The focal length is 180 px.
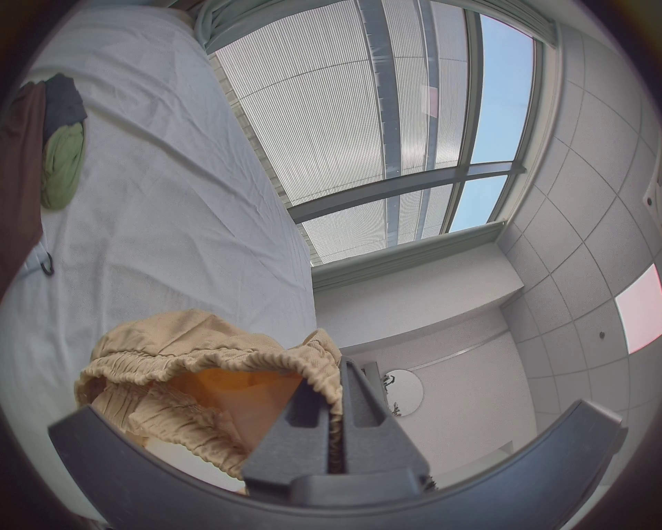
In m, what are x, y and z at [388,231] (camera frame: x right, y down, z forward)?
(0.605, -0.349, 1.776)

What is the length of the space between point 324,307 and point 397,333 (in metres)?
0.91

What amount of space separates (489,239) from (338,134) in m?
2.48

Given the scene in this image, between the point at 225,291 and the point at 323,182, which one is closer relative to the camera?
the point at 225,291

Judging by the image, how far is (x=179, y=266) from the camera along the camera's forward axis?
0.34 metres

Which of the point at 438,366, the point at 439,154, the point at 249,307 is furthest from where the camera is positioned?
the point at 438,366

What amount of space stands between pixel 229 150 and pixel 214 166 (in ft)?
0.62

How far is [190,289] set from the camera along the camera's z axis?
0.35 meters

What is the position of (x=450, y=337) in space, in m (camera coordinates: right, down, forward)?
(1.783, 1.062, 2.210)

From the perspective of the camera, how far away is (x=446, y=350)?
2145 mm

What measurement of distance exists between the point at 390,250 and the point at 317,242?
802 millimetres

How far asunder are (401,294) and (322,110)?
77.23 inches

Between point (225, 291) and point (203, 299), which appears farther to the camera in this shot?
point (225, 291)

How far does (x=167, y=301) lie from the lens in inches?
11.18

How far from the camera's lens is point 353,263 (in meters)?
1.93

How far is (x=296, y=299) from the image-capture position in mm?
1020

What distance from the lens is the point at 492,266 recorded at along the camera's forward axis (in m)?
1.91

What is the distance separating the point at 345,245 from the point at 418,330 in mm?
1304

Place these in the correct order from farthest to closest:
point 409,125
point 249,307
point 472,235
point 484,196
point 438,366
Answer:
point 438,366 → point 472,235 → point 484,196 → point 409,125 → point 249,307

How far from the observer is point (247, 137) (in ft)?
3.02

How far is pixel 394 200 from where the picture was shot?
1474mm

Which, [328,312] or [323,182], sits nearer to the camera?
[323,182]

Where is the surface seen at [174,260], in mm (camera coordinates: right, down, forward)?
(-351, -11, 326)
